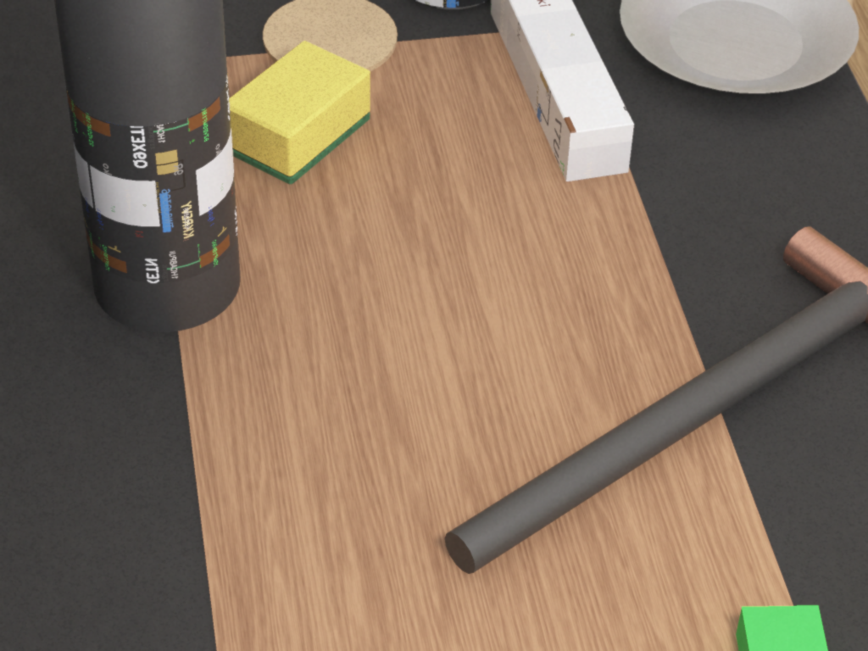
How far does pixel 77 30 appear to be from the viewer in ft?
3.402

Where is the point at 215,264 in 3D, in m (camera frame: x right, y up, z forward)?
(-0.126, 0.035, 1.161)

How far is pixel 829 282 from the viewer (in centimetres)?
119.6

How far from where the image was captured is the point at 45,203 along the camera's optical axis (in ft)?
4.128

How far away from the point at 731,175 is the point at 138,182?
40.3cm

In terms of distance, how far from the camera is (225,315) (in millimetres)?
1189

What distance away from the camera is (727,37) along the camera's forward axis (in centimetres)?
138.8

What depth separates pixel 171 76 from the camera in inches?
41.38

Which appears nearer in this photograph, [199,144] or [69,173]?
[199,144]

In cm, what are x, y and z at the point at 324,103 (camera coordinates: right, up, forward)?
(-6.9, 14.0, 126.8)

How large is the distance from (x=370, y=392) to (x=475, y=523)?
0.132m

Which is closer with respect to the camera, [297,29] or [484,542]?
[484,542]

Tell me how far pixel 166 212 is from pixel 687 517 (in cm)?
33.2

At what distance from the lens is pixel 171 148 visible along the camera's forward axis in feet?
3.555

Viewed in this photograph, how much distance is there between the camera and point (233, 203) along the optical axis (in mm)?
1158

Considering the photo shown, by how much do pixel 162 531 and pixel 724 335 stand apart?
35.2 cm

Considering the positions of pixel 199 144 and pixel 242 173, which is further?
pixel 242 173

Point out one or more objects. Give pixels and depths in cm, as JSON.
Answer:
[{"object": "coaster", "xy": [333, 30], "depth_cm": 138.3}, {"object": "plate", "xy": [743, 41], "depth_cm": 138.6}]
